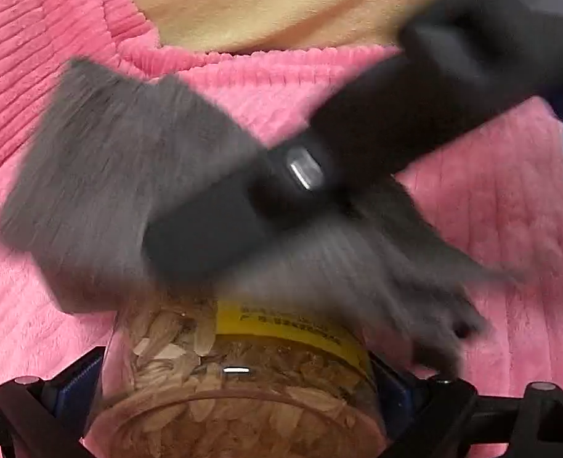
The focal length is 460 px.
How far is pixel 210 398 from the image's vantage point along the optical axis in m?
0.09

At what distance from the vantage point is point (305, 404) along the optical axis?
9.4cm

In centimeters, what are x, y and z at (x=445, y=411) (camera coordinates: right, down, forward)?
(3.3, 3.6, 8.4)

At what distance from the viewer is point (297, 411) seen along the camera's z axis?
0.09m

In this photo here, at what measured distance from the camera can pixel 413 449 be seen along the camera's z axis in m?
0.07

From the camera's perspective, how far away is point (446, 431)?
0.249 feet

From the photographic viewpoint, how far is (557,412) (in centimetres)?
8.1

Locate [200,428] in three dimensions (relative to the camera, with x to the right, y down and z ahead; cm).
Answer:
(-1.7, 4.2, 9.1)

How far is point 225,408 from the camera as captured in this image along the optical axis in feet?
0.30

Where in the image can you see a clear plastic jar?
(238,395)

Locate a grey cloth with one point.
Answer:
(128, 180)

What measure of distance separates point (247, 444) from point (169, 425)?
1.7 cm

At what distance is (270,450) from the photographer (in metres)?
0.09
